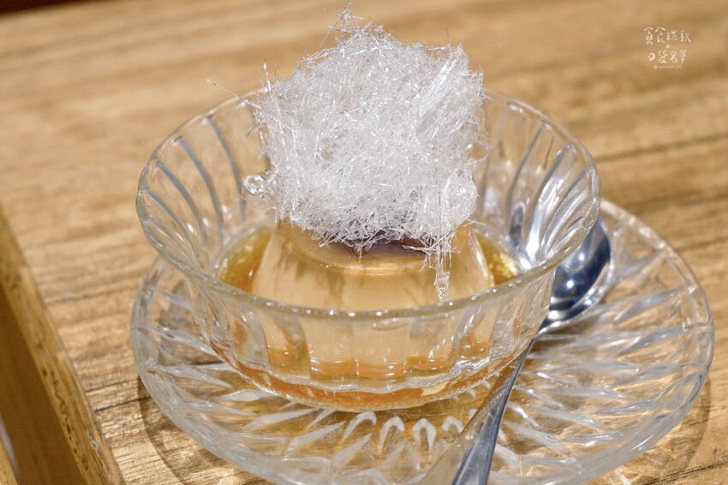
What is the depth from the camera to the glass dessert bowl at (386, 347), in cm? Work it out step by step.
Edge pixels: (136, 206), (599, 206)
Real size across the line of sight ≈ 12.5 cm
Size in pixels = 599 - 136 = 463 px
Focal length ≈ 1430 px
Distance = focal length * real size / size in pixels = 1430 * 12.5 / 463 = 38.6 cm
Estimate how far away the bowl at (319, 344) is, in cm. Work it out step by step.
Edge pixels: (135, 208), (598, 208)
Real size across the line of sight ≈ 12.5 cm
Size in pixels = 598 - 135 = 463 px
Distance = focal length * real size / size in pixels = 1430 * 12.5 / 463 = 38.6 cm
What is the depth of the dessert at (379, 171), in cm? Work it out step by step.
Edge pixels: (346, 11), (343, 370)
Real size across the line of sight ≈ 9.3 cm
Size in pixels = sqrt((346 - 343)^2 + (370 - 11)^2) = 359 px
Distance = focal length * real size / size in pixels = 1430 * 9.3 / 359 = 37.0 cm
